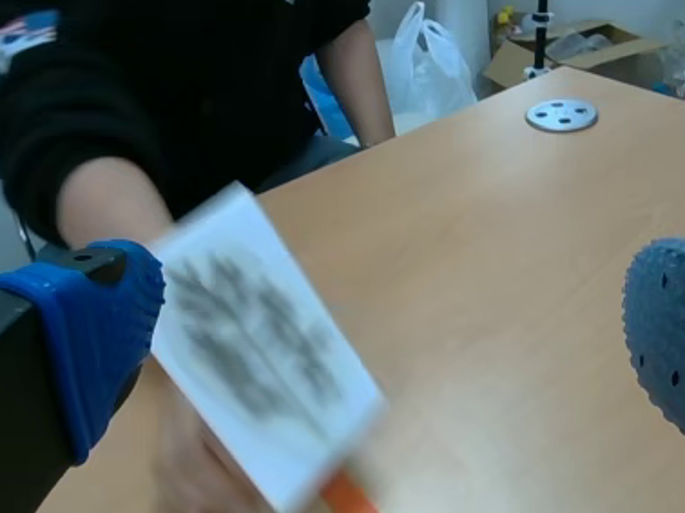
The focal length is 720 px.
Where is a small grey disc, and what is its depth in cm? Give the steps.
Pixel: (559, 115)
Endpoints: (526, 115), (597, 115)
Apparent span = 597 - 526 = 71 px
Actual span: about 7.6 cm
Distance = focal length * actual span / apparent span = 720 * 7.6 / 71 = 77.1 cm
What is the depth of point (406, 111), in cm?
223.7
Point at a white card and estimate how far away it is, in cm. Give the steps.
Pixel: (249, 341)
Endpoints: (175, 232), (334, 471)
Apparent span = sqrt((334 - 175)^2 + (471 - 232)^2) = 287 px
Actual span: about 15.3 cm
Distance = focal length * actual span / apparent span = 720 * 15.3 / 287 = 38.4 cm
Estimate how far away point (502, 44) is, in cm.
239.4
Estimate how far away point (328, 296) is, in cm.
56.9
